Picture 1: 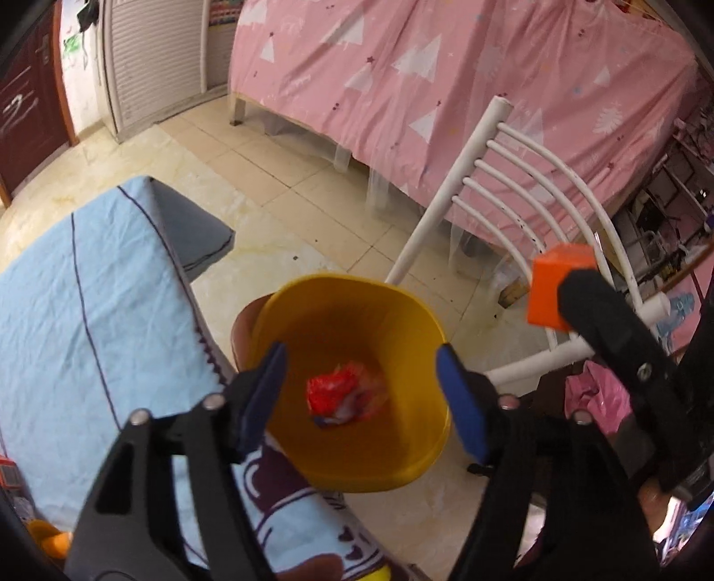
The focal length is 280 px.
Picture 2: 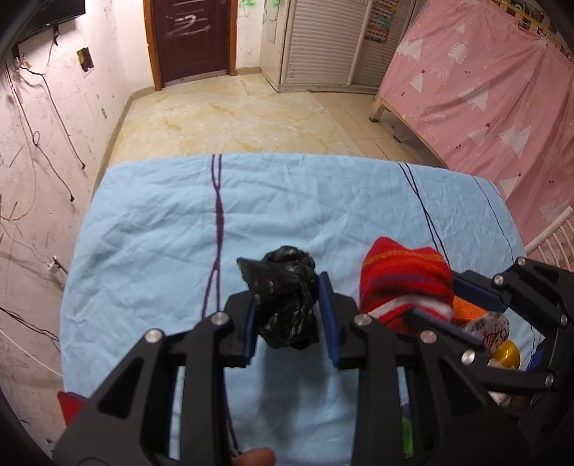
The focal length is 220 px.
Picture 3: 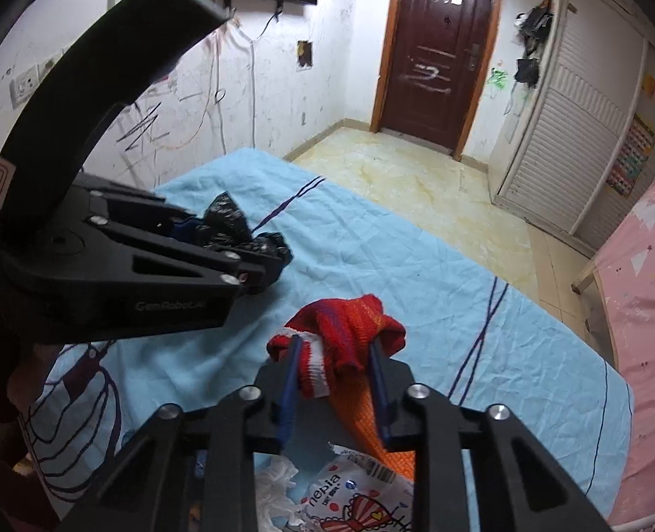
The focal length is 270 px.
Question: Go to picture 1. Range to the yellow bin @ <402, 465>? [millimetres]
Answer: 237mm

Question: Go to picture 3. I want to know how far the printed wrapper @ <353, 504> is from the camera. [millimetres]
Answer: 73mm

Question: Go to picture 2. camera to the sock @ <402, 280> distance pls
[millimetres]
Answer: 112mm

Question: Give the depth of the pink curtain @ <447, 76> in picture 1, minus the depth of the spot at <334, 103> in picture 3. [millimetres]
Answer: -1284mm

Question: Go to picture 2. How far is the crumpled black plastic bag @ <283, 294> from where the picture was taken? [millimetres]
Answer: 101mm

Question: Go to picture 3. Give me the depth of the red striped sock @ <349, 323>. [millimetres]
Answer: 112mm

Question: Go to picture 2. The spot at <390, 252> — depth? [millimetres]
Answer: 136mm

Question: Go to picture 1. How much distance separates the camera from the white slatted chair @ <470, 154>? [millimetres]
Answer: 351mm

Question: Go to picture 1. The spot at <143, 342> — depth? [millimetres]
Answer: 121mm

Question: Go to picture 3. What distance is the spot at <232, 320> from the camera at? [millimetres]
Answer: 166mm

